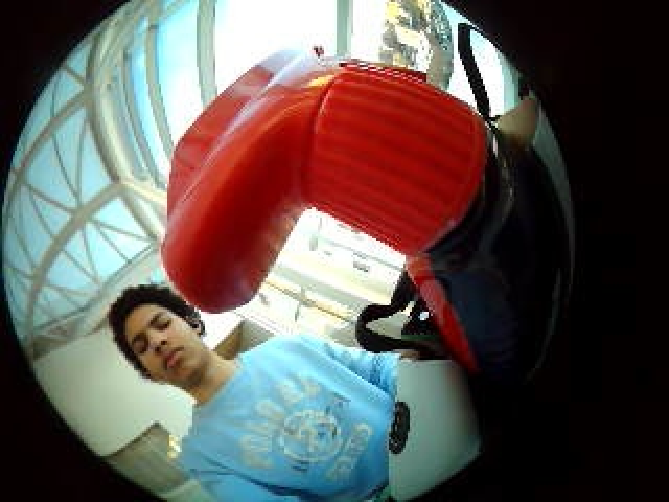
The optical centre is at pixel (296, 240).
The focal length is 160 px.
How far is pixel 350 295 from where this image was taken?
4.384 ft

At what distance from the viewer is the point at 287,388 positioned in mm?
254
